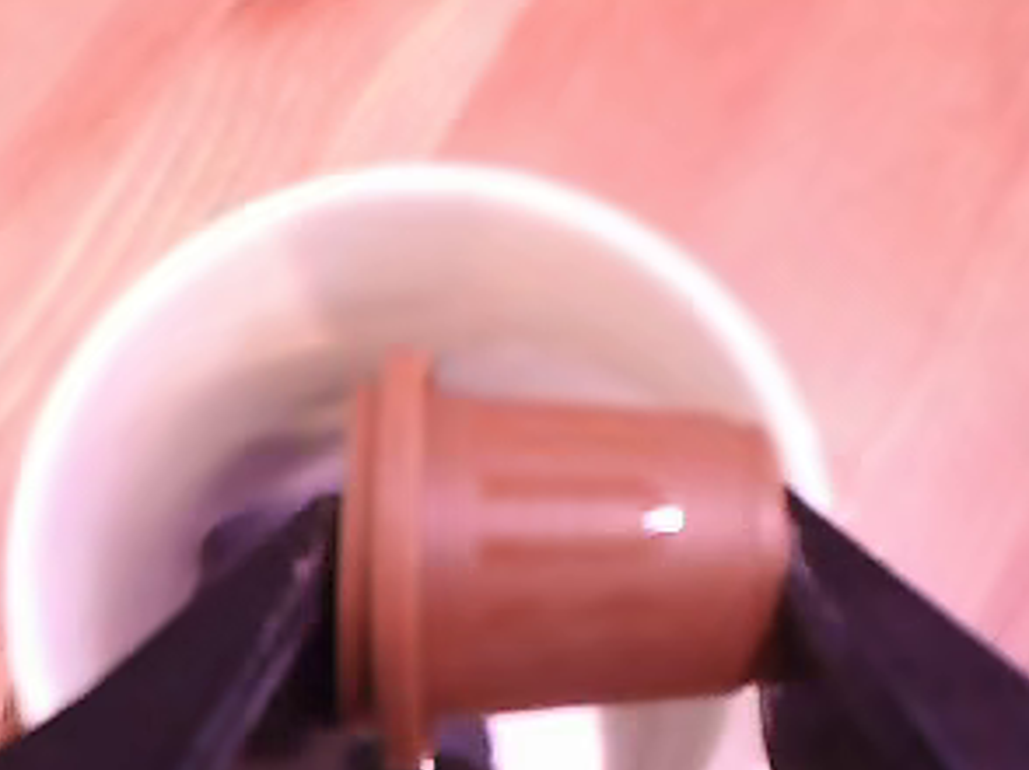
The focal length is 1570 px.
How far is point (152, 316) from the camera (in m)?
0.17
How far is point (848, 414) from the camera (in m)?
0.25
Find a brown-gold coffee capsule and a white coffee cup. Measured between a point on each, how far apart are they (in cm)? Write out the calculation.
Brown-gold coffee capsule: at (558, 544), depth ≈ 10.9 cm
White coffee cup: at (103, 425), depth ≈ 16.8 cm
Gap in the image plane ≈ 4.5 cm
Depth gap = 16.8 - 10.9 = 5.9 cm
Straight-line distance = √(gap in the image plane² + depth gap²) = √(4.5² + 5.9²) = 7.4 cm
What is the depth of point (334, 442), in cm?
21.2
